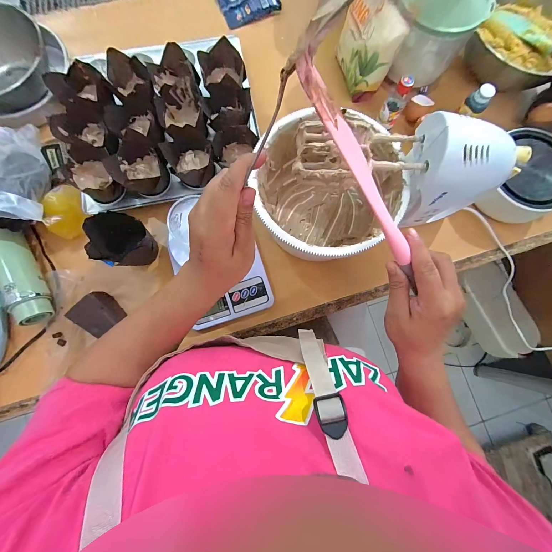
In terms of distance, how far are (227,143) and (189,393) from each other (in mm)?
383

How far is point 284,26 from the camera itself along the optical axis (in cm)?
53.2

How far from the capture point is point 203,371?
10.13 inches

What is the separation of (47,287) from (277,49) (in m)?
0.604

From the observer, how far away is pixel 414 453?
0.657 feet

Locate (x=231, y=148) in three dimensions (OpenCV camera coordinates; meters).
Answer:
(-0.074, -0.213, 0.435)

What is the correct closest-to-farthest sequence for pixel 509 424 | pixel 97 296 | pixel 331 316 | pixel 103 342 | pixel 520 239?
pixel 103 342
pixel 97 296
pixel 520 239
pixel 331 316
pixel 509 424

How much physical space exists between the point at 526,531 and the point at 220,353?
0.270 metres

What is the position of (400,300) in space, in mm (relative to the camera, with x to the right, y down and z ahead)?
(130, 25, 272)

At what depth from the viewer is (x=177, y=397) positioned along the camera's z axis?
8.94 inches

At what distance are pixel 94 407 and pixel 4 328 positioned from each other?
300 millimetres

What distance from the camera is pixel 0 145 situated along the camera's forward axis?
16.67 inches

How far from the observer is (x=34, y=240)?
0.430 m

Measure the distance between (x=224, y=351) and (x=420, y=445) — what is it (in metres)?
0.200

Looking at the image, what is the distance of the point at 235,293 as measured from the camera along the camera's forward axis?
41.2cm

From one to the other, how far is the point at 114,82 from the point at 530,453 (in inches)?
69.60

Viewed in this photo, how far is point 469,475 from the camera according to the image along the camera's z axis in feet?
0.639

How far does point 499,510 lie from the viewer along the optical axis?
18.3 centimetres

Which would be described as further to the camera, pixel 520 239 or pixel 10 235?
pixel 520 239

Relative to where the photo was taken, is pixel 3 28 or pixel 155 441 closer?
pixel 155 441

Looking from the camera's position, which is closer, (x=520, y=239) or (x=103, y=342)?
(x=103, y=342)

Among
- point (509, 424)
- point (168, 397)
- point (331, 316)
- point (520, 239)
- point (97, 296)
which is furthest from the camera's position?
point (509, 424)

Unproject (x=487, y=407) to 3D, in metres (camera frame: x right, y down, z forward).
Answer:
(0.906, 0.562, 1.115)
